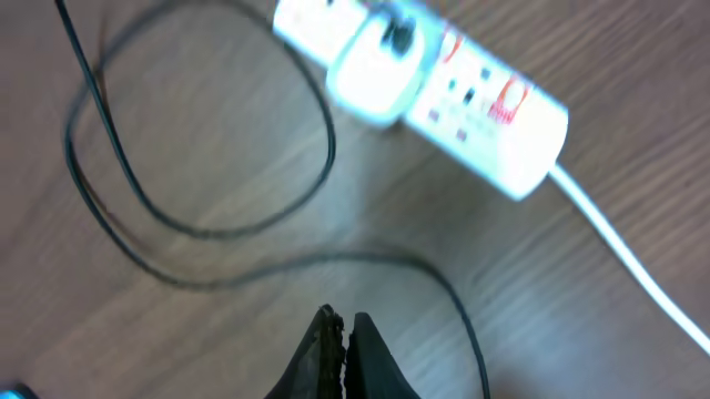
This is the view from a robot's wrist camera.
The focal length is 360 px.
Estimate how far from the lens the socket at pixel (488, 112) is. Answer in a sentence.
The socket at pixel (488, 112) is at a depth of 23.1 cm.
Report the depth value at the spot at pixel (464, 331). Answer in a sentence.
From the lens, the spot at pixel (464, 331) is about 28.2 cm away.
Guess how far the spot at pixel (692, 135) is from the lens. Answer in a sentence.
The spot at pixel (692, 135) is at a depth of 24.7 cm.
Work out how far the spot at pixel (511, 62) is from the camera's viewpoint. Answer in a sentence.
From where the picture was taken, the spot at pixel (511, 62) is about 24.8 cm away.
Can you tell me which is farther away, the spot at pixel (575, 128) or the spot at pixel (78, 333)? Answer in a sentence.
Of the spot at pixel (575, 128) and the spot at pixel (78, 333), the one sitting further away is the spot at pixel (78, 333).
